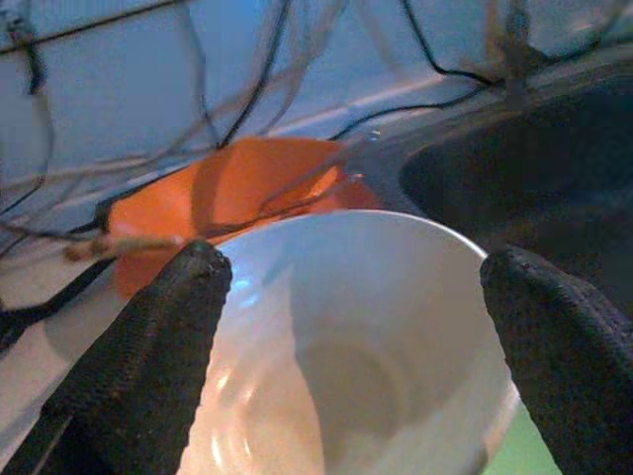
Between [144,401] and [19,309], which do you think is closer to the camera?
[144,401]

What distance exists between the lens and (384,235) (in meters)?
0.18

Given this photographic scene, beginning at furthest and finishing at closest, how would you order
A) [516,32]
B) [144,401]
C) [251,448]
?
1. [516,32]
2. [251,448]
3. [144,401]

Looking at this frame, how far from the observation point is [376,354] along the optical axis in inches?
7.12

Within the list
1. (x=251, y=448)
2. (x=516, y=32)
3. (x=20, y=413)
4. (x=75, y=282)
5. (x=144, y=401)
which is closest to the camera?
(x=144, y=401)

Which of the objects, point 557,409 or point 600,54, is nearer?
point 557,409

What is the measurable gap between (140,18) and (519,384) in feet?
1.49

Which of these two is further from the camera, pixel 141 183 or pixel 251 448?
pixel 141 183

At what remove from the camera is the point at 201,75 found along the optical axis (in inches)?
17.01

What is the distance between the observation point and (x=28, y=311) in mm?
342

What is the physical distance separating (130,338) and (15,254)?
19.62 inches

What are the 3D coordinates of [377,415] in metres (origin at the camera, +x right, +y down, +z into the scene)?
(0.024, 0.073, 0.167)

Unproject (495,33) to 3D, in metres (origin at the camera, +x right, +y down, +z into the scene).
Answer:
(0.221, -0.262, 0.503)

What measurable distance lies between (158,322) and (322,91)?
46.7 centimetres

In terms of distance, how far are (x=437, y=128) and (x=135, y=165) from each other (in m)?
0.35

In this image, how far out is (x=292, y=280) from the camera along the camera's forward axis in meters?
0.19

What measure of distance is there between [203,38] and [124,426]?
1.439 feet

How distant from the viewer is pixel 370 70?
0.49 metres

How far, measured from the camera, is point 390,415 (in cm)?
16.4

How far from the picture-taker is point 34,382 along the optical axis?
284 mm

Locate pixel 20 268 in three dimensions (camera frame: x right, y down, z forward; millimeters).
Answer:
(-316, 30, 422)

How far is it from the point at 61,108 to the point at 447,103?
0.44 metres

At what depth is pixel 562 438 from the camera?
70mm
